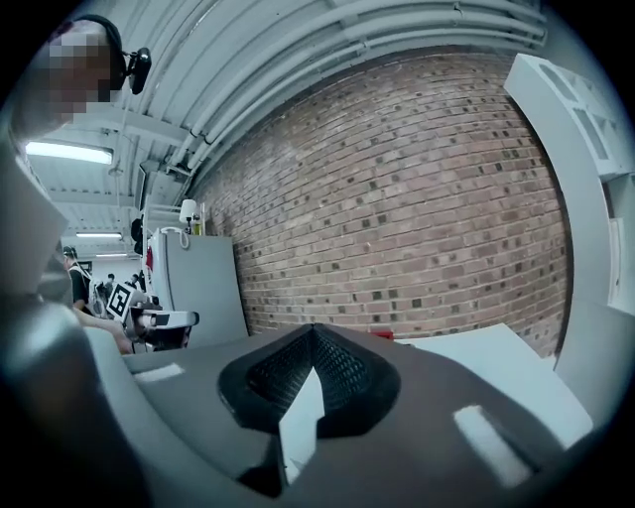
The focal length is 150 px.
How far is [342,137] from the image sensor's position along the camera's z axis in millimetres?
723

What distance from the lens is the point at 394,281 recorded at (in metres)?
0.65

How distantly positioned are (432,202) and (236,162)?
1551 millimetres

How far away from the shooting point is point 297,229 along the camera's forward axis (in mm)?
880

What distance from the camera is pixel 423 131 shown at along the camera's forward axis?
0.53m

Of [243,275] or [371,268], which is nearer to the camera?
[371,268]

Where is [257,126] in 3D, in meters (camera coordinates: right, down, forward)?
(-0.548, -1.137, 1.060)

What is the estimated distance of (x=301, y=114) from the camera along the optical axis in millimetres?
847

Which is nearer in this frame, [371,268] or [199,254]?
[371,268]

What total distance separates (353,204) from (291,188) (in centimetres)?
42.2

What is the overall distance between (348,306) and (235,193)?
1.26 meters

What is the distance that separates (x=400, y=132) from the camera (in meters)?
0.58

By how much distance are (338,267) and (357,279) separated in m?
0.11

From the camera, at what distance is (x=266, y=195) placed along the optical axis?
99.2 cm

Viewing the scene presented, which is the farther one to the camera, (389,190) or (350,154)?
(350,154)

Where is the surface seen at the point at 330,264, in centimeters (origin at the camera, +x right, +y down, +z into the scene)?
(6.7, 6.3, 78.9)

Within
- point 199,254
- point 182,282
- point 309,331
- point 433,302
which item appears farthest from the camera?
point 199,254

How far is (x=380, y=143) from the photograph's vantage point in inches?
24.99

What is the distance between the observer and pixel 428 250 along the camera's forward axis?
57.3 centimetres

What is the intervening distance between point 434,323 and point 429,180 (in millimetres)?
662

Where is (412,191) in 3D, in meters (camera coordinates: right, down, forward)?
(0.427, -0.275, 0.589)

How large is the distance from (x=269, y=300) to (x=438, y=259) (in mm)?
1029

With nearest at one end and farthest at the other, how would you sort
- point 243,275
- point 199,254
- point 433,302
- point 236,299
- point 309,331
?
point 309,331 < point 433,302 < point 199,254 < point 236,299 < point 243,275
